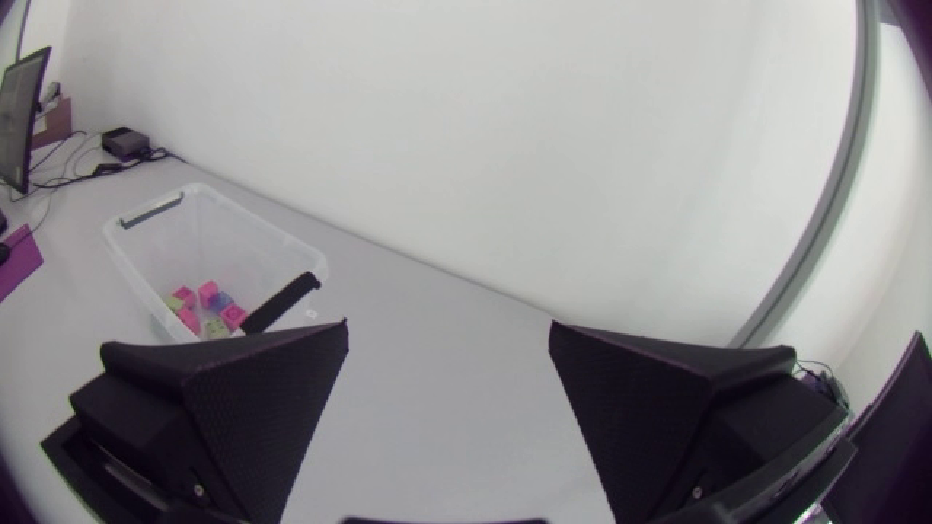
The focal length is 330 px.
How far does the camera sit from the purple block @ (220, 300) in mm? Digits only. 414
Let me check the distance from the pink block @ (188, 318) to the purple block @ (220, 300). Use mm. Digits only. 67
